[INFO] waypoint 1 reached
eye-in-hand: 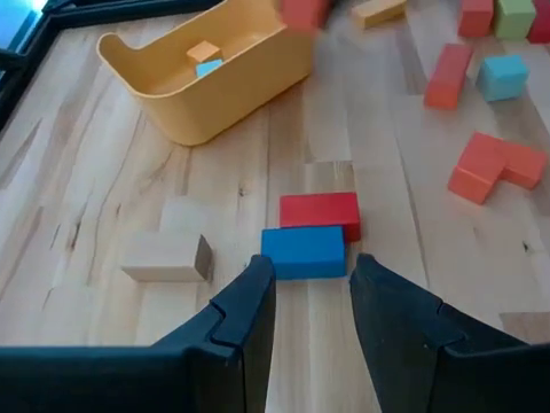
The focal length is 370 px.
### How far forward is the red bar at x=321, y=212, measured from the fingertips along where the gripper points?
16.9 cm.

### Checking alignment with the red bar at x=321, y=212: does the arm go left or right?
Right.

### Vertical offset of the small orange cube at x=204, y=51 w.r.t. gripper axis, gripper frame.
8.0 cm up.

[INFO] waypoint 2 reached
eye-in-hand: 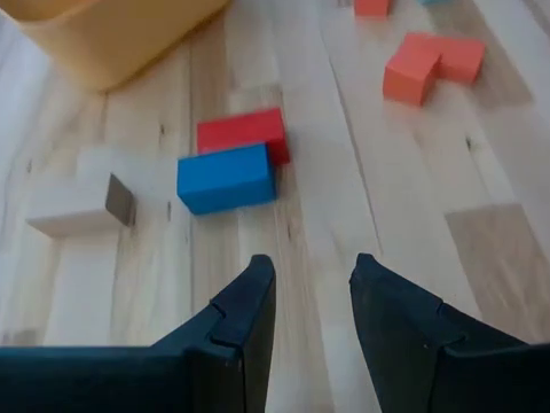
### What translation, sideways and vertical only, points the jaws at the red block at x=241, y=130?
3.5 cm left and 2.0 cm up.

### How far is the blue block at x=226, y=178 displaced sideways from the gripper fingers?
4.3 cm left.

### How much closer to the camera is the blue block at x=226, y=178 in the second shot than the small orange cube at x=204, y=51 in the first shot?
17.4 cm.

